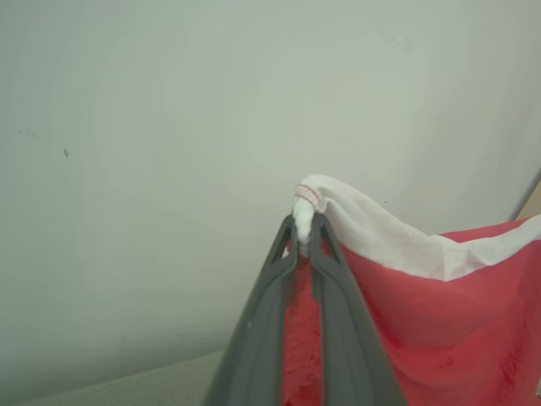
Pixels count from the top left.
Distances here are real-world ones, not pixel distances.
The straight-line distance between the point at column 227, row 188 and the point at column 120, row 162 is 15.2 cm.
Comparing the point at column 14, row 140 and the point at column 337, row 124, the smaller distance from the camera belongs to the point at column 14, row 140.
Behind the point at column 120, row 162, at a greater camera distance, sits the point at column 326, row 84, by 8.5 cm.
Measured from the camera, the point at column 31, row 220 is 35.4 cm away.
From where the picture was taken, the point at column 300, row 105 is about 45.4 cm away.
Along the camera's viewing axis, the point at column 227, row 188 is 45.9 cm out.
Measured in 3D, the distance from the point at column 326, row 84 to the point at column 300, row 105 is 5.8 cm.
